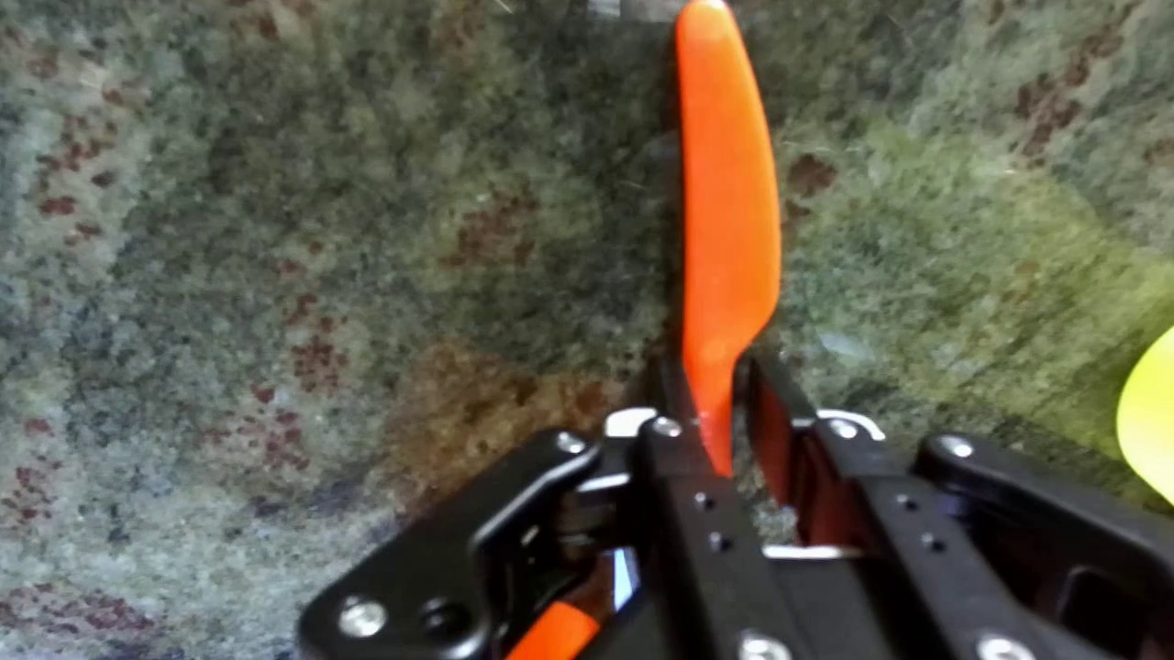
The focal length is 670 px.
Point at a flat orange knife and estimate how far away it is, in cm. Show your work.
Pixel: (730, 221)
Edge pixels: (684, 238), (781, 236)
Size in pixels = √((781 - 684)² + (238 - 236)²) = 97 px
Real size ≈ 2.2 cm
Distance from the camera = focal length × real size / size in pixels = 670 × 2.2 / 97 = 15.2 cm
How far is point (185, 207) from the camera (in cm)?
14.5
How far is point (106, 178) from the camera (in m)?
0.142
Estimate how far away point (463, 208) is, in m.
0.151
